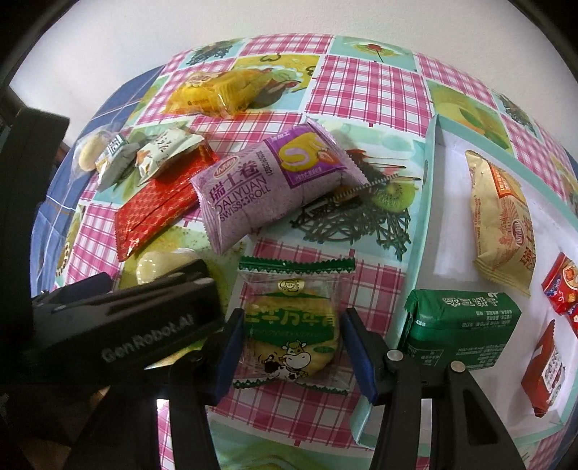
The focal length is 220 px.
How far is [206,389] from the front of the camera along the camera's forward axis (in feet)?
0.197

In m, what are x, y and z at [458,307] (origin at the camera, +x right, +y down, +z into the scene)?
(0.079, 0.025, 0.082)

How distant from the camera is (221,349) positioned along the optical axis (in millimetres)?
80

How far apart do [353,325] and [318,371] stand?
1.36 inches

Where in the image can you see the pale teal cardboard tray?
(421, 231)

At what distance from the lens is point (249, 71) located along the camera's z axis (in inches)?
6.24

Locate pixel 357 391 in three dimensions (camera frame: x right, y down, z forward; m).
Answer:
(0.039, 0.083, 0.112)

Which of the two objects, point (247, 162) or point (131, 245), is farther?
point (131, 245)

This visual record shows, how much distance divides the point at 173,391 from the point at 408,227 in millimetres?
156

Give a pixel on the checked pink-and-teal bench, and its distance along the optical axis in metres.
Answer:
[365, 86], 0.174 metres

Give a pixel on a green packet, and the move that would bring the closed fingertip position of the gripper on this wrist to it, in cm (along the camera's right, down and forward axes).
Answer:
(462, 331), offset (8.1, 0.1, -4.9)

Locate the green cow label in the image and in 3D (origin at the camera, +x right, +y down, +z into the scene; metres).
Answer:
(290, 331), at (-0.001, 0.037, 0.102)

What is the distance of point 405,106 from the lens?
0.162 metres

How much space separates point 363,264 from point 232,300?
0.285 ft

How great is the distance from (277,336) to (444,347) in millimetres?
85

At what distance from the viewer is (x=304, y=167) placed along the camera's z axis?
0.399 ft

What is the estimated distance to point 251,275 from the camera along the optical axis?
0.119m

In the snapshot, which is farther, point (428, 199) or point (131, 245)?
point (131, 245)

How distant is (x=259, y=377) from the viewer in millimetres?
101

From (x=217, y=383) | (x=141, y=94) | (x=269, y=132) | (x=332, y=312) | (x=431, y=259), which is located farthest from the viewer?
(x=141, y=94)

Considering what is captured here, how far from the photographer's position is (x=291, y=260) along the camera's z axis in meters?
0.140
